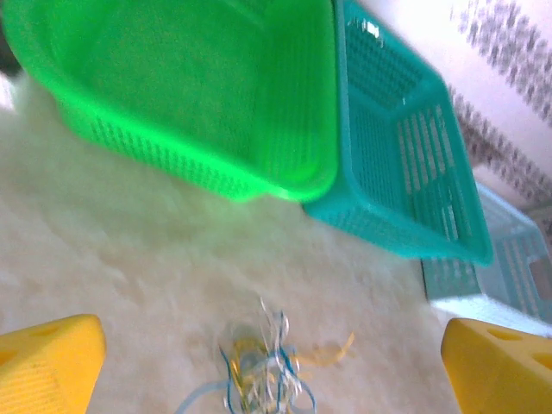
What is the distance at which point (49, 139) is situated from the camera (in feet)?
0.894

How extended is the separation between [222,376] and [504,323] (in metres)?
0.458

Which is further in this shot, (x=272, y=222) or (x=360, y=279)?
(x=360, y=279)

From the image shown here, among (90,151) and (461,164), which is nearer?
(90,151)

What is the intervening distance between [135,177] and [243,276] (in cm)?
13.5

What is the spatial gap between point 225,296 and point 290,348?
0.083 metres

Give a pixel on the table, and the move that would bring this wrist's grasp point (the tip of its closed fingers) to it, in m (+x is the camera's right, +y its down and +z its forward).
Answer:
[128,250], offset (-0.116, -0.001, 0.181)

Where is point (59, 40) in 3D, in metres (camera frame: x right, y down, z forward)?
(-0.162, -0.130, 0.258)

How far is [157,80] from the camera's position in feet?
1.149

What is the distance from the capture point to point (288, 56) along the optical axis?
45.5cm

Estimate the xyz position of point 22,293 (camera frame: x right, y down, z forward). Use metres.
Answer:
(-0.165, 0.056, 0.224)

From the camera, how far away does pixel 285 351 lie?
12.60 inches

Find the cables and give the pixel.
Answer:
(259, 371)

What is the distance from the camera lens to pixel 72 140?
283mm

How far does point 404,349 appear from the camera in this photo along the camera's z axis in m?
0.417

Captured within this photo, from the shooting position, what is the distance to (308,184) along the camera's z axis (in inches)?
11.27

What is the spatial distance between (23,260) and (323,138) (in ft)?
0.863

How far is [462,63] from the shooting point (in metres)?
0.559

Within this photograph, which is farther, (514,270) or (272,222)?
(514,270)
